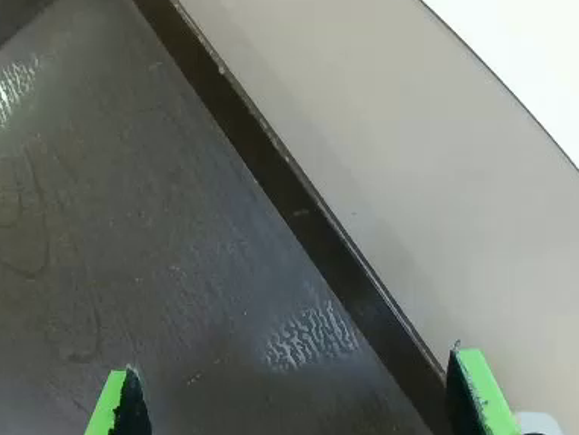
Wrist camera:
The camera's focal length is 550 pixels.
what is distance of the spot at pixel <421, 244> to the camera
24.3 centimeters
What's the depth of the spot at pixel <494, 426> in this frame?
10.1 centimeters
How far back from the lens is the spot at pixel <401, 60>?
25.4 centimeters
